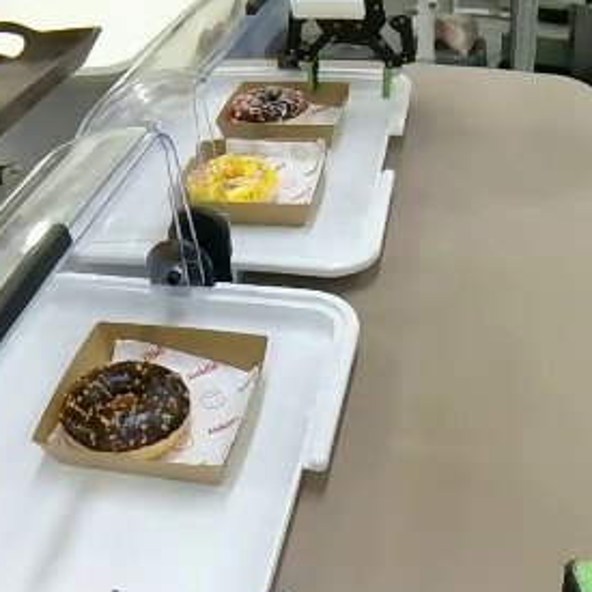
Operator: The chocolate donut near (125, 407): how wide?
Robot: approx. 9.0 centimeters
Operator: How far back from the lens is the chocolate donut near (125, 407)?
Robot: approx. 53.9 centimeters
